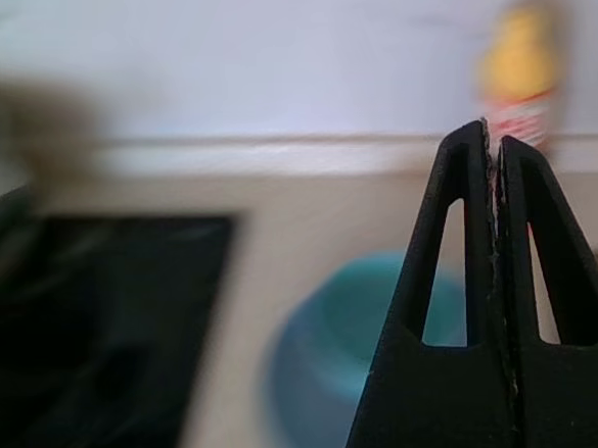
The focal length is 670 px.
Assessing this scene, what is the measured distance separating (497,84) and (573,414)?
1.279 feet

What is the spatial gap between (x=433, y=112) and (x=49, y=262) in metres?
0.391

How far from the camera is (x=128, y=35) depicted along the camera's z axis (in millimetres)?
600

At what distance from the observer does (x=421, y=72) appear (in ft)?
1.914

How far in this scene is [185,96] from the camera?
65.1 centimetres

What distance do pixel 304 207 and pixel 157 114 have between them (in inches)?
6.62

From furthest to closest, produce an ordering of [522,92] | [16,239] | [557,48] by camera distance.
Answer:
[16,239] > [557,48] > [522,92]

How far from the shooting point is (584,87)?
0.563m

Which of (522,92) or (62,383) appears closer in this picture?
(522,92)

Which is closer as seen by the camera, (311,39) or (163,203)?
(311,39)

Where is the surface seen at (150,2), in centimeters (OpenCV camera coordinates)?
(-12.0, -18.4, 56.7)

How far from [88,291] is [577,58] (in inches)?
19.13

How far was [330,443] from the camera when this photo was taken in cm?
50.5

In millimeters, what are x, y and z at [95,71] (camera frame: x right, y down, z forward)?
(-183, -141, 643)

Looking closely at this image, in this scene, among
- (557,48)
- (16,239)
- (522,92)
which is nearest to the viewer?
(522,92)

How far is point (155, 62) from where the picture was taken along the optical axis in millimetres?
622

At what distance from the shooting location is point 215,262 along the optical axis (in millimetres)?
647

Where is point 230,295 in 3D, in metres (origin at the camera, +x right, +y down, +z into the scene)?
(-0.058, 0.063, 0.620)

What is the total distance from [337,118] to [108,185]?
259 millimetres

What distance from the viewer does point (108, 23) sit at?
1.942ft

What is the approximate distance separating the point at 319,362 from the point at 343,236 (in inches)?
6.65

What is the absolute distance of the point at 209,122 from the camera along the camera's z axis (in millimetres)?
676

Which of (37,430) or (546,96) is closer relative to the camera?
(546,96)
